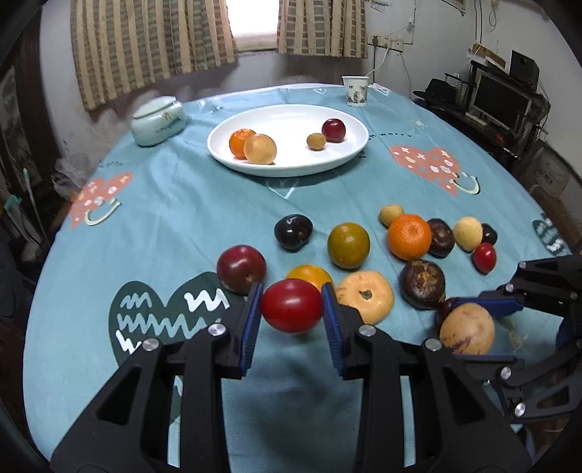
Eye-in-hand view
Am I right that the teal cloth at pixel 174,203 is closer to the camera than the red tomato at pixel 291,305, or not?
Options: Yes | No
No
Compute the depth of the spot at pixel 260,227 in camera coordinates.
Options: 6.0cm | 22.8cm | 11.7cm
22.8cm
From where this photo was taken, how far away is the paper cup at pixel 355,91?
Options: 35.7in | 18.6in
18.6in
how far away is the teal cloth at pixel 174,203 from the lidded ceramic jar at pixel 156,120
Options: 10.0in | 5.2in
10.0in
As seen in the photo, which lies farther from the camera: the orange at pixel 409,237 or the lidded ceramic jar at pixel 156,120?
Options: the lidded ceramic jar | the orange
the lidded ceramic jar
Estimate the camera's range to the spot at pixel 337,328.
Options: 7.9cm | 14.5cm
7.9cm
